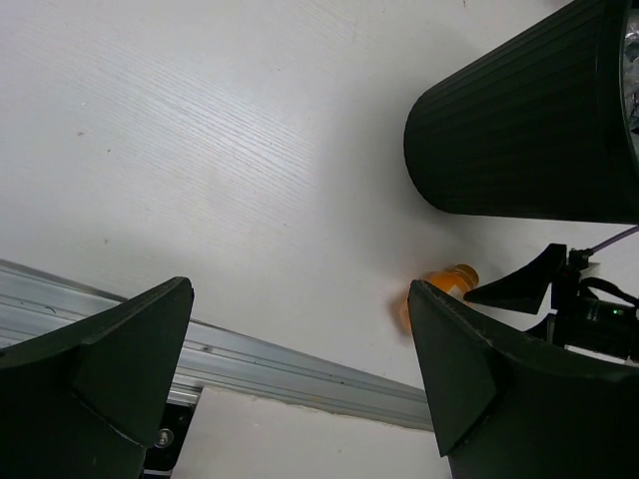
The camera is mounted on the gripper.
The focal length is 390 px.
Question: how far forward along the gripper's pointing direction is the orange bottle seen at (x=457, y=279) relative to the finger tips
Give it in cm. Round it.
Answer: 19cm forward.

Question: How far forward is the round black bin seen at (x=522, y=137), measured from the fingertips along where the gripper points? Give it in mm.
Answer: 210mm more.

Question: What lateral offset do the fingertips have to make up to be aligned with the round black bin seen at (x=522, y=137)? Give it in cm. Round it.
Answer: My estimate is 19cm to the right.

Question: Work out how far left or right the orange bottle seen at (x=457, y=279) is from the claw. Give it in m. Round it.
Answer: Maybe 0.18m to the right.

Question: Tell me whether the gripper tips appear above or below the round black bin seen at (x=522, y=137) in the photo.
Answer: The gripper tips appear below the round black bin seen at (x=522, y=137) in the photo.

